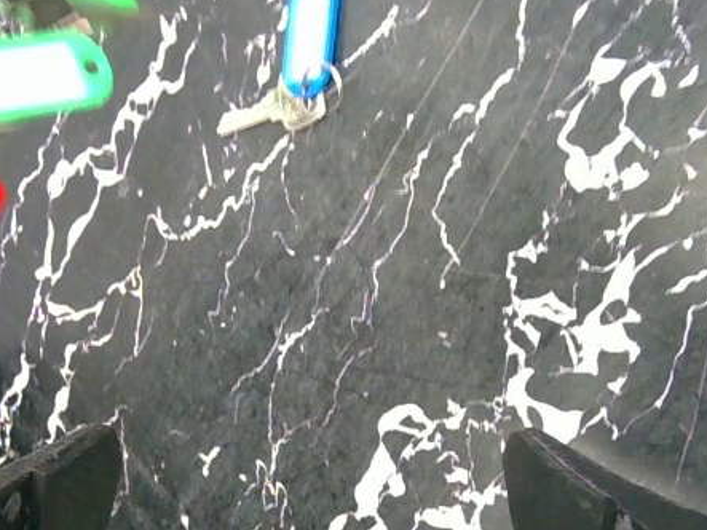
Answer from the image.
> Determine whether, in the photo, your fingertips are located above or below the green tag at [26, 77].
The fingertips appear below the green tag at [26, 77] in the photo.
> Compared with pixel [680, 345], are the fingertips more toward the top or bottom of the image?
The fingertips are closer to the bottom edge than pixel [680, 345].
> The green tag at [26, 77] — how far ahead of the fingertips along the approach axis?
I'd say 9.3cm.
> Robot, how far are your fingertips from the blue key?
16.6cm from the fingertips.
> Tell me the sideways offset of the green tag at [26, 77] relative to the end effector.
Just about 7.5cm left.
